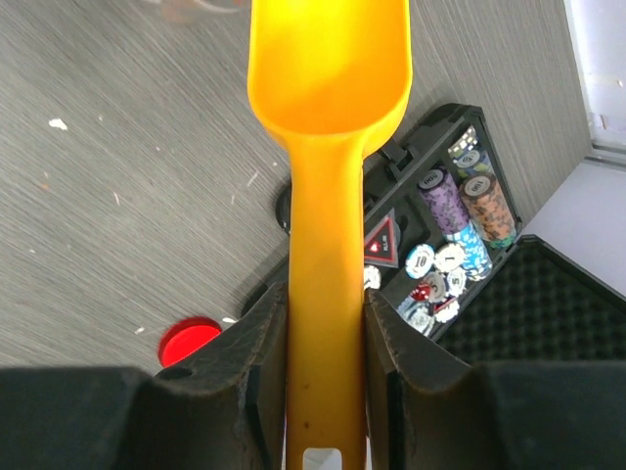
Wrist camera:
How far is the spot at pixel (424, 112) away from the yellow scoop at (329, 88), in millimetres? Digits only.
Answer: 362
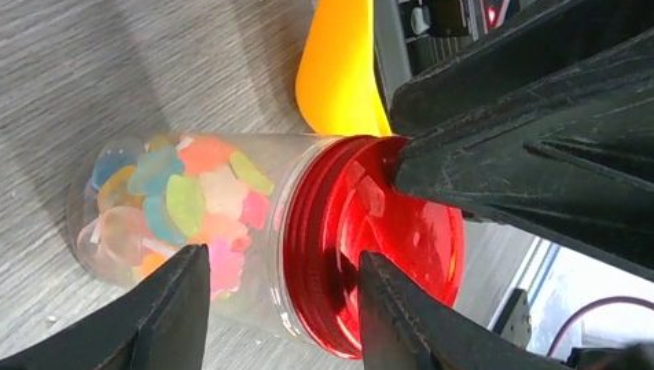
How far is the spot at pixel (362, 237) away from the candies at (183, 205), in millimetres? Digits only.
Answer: 59
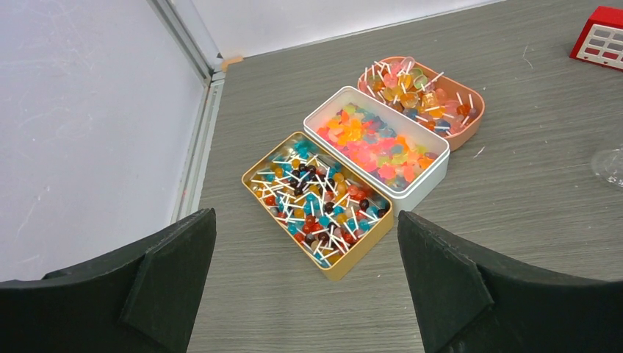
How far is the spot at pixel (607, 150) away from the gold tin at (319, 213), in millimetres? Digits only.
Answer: 370
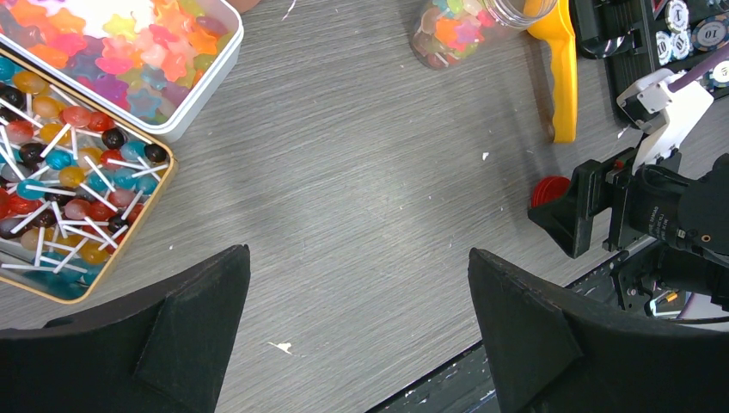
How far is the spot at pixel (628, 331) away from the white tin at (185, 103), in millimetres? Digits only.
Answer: 253
